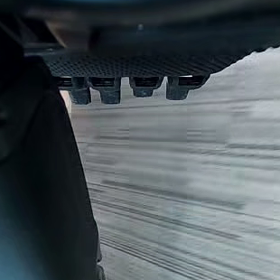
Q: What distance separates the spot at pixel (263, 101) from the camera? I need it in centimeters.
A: 59.6
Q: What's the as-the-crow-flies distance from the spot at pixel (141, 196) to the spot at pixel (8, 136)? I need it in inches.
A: 28.7
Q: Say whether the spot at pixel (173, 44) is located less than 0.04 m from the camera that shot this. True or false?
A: false
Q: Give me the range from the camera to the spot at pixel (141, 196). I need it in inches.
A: 30.0
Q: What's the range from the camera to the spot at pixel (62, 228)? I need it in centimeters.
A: 6.3
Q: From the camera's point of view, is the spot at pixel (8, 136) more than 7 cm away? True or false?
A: false
